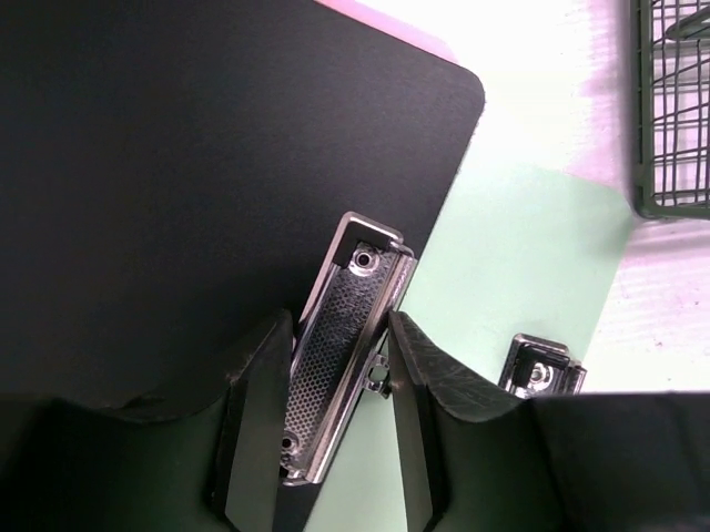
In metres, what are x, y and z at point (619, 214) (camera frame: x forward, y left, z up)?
(0.158, -0.096, 0.021)

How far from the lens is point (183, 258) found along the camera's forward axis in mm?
149

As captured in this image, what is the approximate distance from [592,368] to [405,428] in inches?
4.15

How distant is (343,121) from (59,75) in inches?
3.65

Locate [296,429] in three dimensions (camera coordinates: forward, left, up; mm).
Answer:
(136, 19, -50)

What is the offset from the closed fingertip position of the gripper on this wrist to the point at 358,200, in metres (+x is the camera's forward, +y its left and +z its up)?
(0.001, -0.006, 0.041)

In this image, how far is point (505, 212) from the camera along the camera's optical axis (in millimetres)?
155

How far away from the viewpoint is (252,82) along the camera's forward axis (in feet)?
0.467

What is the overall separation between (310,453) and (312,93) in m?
0.118

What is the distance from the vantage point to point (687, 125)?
15.3 cm

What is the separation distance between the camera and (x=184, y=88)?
0.141m

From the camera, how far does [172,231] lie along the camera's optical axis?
14.7 centimetres

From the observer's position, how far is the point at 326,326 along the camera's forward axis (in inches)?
5.34

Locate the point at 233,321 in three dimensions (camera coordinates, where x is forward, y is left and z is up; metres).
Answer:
(0.153, 0.044, -0.018)

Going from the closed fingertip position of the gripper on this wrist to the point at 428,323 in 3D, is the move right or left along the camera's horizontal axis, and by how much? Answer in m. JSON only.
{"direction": "right", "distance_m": 0.032}

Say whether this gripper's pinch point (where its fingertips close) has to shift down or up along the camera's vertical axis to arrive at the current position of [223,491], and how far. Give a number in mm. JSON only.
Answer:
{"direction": "down", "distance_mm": 19}

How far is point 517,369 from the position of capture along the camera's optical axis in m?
0.159

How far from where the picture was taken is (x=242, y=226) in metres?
0.149

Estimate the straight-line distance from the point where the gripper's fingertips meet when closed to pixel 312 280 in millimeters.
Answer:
17

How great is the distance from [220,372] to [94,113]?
0.347ft

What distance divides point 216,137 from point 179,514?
11.7 centimetres

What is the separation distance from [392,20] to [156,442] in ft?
0.475
